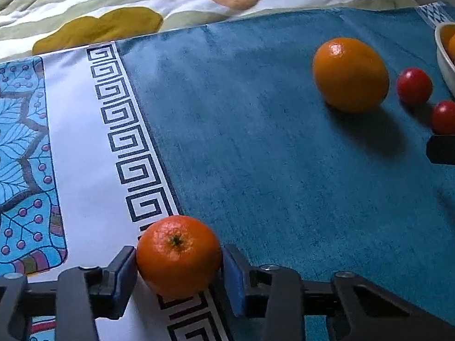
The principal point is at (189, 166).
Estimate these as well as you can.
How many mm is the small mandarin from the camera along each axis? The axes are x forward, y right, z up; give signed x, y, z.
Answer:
(134, 0, -32)
